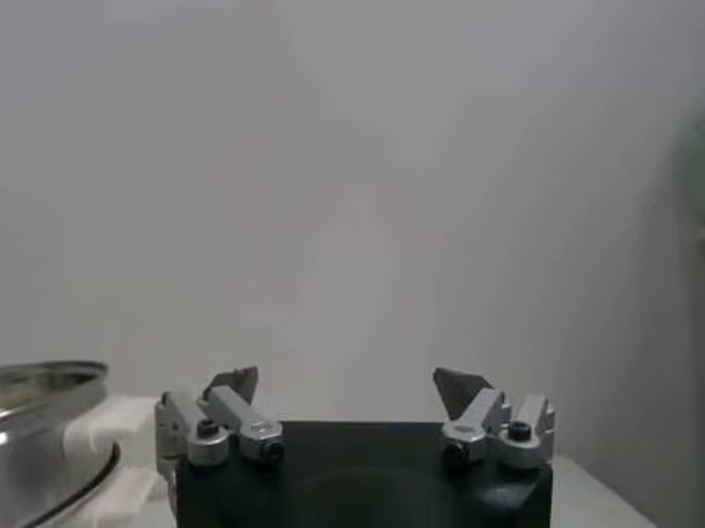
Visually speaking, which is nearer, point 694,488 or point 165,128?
point 165,128

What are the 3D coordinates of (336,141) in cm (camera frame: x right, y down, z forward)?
(-2.1, -15.3, 59.0)

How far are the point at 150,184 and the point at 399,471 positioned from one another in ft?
1.75

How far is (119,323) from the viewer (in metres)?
0.58

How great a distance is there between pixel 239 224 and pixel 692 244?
2.011 feet

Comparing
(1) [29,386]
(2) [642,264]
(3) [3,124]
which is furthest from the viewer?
(2) [642,264]

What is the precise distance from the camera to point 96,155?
1.851ft

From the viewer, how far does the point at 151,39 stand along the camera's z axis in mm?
558

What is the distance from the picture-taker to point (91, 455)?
306 mm

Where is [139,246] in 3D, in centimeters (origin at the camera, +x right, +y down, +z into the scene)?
(-26.7, -2.2, 57.5)

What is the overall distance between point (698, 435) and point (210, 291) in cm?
69.6

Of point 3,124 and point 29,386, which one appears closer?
point 29,386

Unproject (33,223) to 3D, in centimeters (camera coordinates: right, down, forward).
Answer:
(-40.1, -5.1, 56.5)

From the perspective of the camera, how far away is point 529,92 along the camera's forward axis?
2.071 ft

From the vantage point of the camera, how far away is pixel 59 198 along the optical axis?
56.5 centimetres

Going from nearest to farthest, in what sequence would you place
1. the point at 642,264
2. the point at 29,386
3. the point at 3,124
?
the point at 29,386 < the point at 3,124 < the point at 642,264

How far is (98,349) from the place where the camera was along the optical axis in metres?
0.58

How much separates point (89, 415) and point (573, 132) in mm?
641

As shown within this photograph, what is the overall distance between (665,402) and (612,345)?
11.2 cm

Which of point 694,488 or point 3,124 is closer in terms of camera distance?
point 3,124

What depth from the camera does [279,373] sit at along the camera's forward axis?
0.61 m

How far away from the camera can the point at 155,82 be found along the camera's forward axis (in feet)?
1.85

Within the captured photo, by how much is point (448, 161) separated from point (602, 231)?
0.767ft
